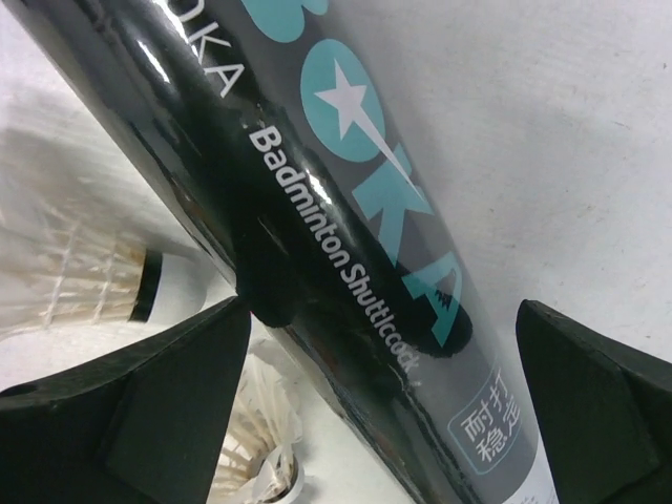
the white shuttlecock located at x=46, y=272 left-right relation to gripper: Left
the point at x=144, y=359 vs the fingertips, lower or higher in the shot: Lower
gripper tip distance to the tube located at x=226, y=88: 8.2 cm
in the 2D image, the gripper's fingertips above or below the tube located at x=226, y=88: Below
